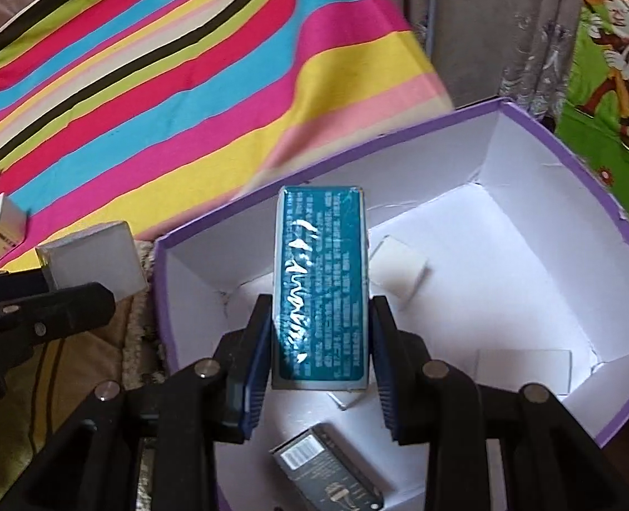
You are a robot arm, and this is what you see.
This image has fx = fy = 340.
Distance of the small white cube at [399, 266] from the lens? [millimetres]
260 millimetres
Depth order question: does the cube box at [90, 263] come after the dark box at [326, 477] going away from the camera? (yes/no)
No
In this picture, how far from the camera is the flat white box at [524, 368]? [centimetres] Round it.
22 centimetres
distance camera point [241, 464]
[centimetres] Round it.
19 centimetres
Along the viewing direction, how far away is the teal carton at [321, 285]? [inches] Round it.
4 inches
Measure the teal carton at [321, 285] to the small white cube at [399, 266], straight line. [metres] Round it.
0.17 metres
